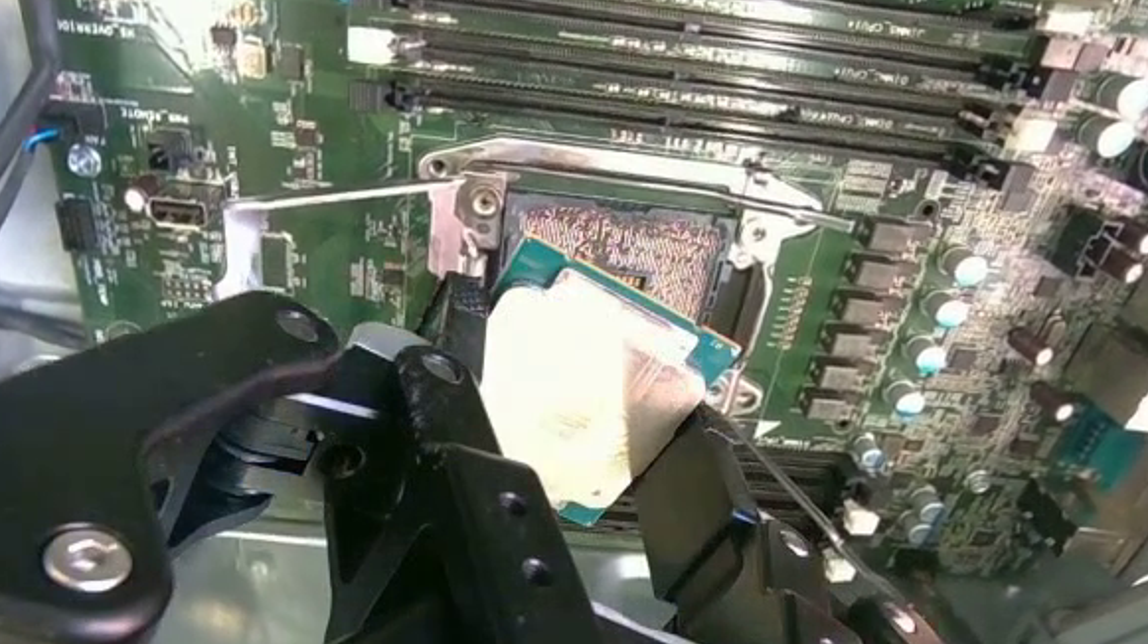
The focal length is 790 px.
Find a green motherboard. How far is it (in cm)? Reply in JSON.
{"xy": [933, 117], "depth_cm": 18.4}
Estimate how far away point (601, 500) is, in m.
0.159
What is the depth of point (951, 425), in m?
0.236
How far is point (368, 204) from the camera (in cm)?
20.0
